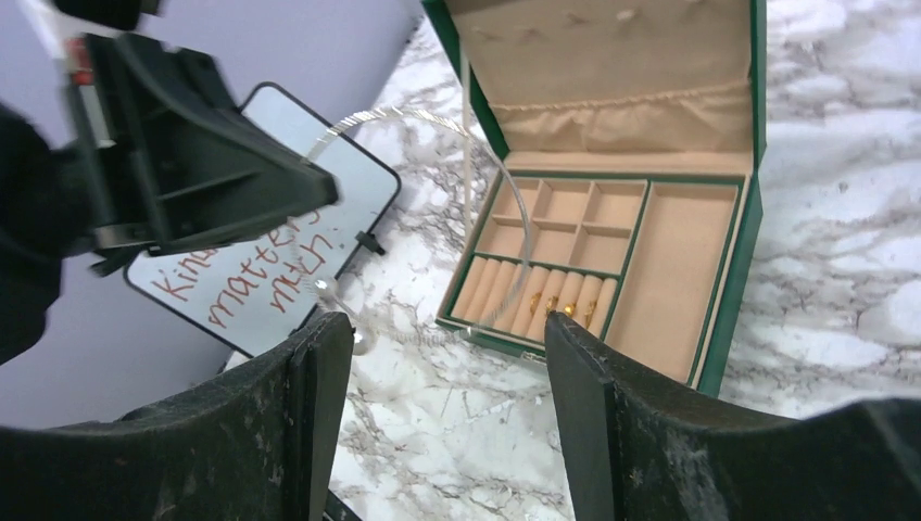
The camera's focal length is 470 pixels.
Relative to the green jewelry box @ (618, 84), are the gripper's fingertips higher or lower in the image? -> lower
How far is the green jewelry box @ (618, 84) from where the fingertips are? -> 28.8 centimetres
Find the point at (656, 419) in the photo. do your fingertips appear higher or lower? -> higher
